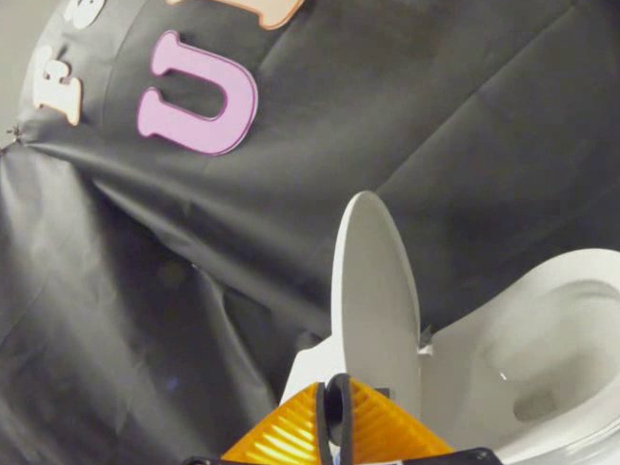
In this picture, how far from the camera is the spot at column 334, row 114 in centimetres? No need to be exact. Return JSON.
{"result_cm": 47}

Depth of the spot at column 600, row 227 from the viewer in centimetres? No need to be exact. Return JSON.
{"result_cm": 40}

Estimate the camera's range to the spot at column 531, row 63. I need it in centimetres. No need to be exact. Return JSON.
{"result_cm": 31}

